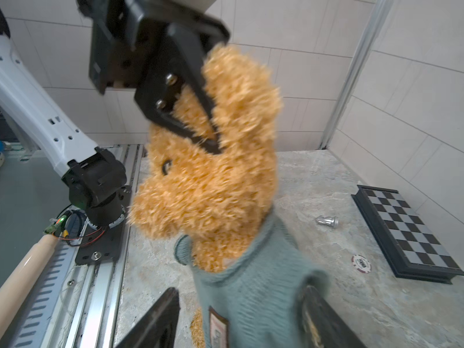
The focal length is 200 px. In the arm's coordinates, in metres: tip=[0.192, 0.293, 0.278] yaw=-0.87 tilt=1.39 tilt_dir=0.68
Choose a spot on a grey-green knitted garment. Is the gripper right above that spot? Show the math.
Grey-green knitted garment: at (250, 294)
Where the gripper would land: (222, 341)
Offset right in the picture ≈ 0.014 m
Offset up in the picture ≈ 0.013 m
Picture right, in the arm's axes = (cos(yaw), sin(yaw)) = (cos(-0.87), sin(-0.87)) = (0.645, -0.764)
Picture up, in the arm's axes = (-sin(yaw), cos(yaw)) = (0.764, 0.645)
Move = offset right × picture right + offset up × picture up = 0.014 × (0.645, -0.764) + 0.013 × (0.764, 0.645) = (0.019, -0.002) m
New position = tip + move = (0.192, 0.293) + (0.019, -0.002) = (0.211, 0.291) m
Distance to move = √(0.019² + (-0.002)²) = 0.019 m
Lined up (within 0.02 m)? 0.019 < 0.02, so yes
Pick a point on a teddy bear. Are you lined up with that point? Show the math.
Teddy bear: at (204, 196)
Where the gripper would land: (222, 341)
Offset right in the picture ≈ -0.021 m
Offset up in the picture ≈ 0.054 m
Picture right, in the arm's axes = (cos(yaw), sin(yaw)) = (cos(-0.87), sin(-0.87)) = (0.645, -0.764)
Picture up, in the arm's axes = (-sin(yaw), cos(yaw)) = (0.764, 0.645)
Move = offset right × picture right + offset up × picture up = -0.021 × (0.645, -0.764) + 0.054 × (0.764, 0.645) = (0.028, 0.051) m
New position = tip + move = (0.192, 0.293) + (0.028, 0.051) = (0.220, 0.344) m
Distance to move = √(0.028² + 0.051²) = 0.058 m
Lined up (within 0.02 m)? 0.058 ≥ 0.02, so no
